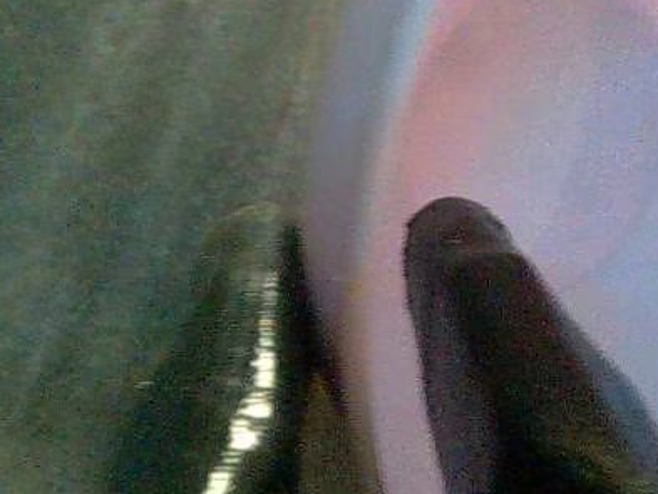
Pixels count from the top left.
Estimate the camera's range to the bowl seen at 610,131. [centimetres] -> 14.2 centimetres or so.
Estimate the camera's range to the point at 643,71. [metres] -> It's about 0.140 metres away.
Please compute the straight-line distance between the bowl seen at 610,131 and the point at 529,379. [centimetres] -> It comes to 9.5 centimetres.
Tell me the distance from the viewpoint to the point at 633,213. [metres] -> The camera is 0.149 metres from the point at 633,213.
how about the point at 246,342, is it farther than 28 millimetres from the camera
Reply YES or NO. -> YES
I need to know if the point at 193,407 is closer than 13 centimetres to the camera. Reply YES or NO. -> YES
